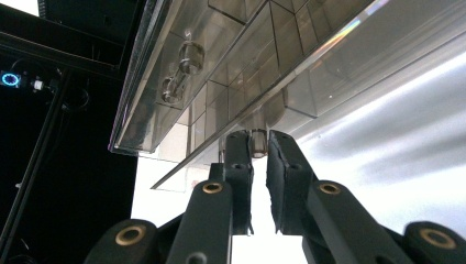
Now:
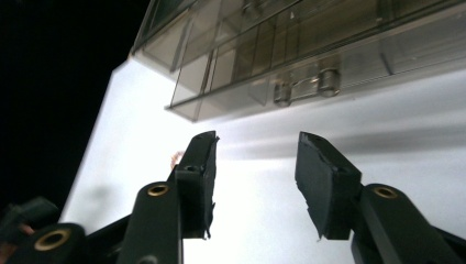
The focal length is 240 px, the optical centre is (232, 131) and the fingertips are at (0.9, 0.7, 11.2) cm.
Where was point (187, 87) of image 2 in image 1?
[173, 162]
